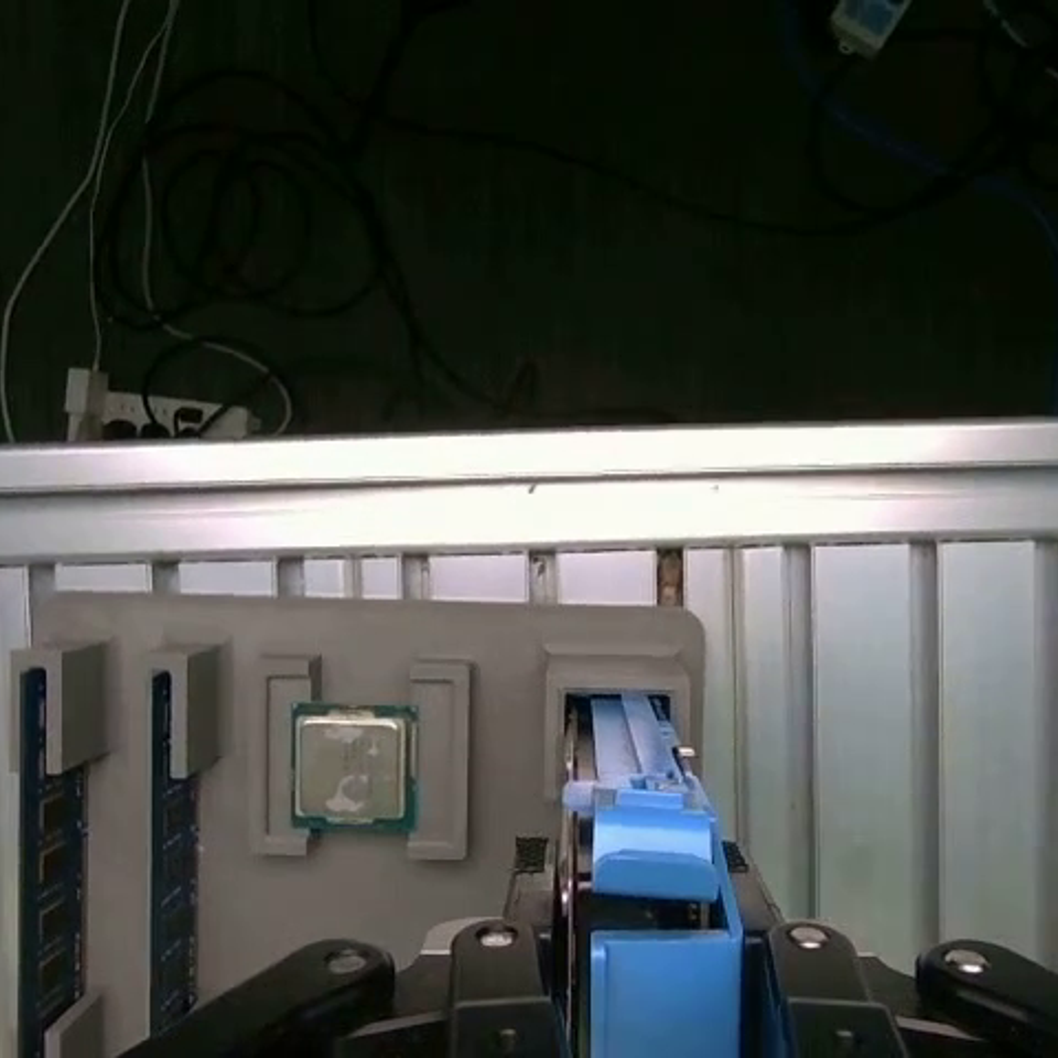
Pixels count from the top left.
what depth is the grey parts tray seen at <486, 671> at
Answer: 267 mm
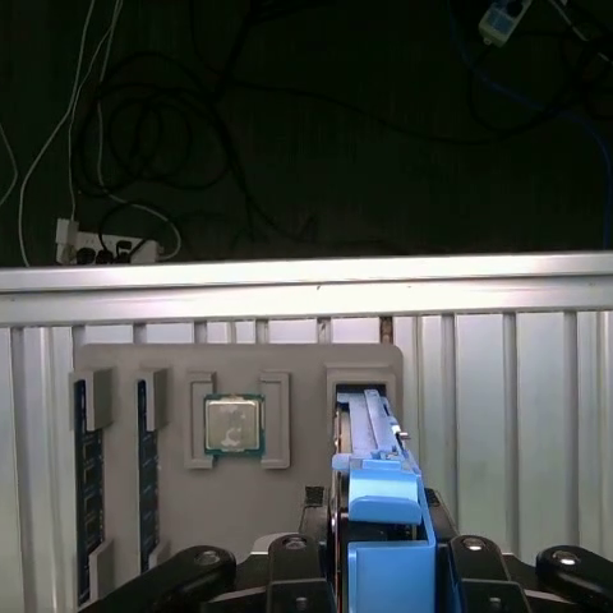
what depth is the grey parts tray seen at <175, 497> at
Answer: 321 mm
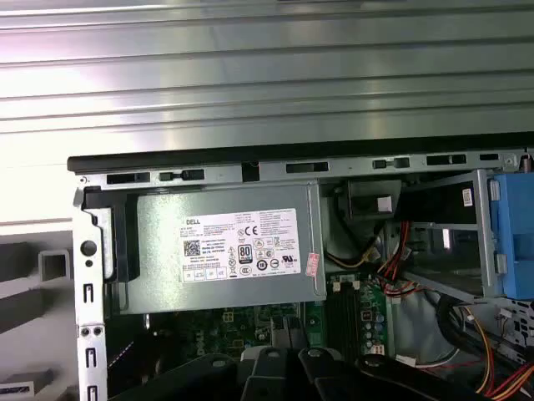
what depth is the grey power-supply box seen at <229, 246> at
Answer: 215 mm
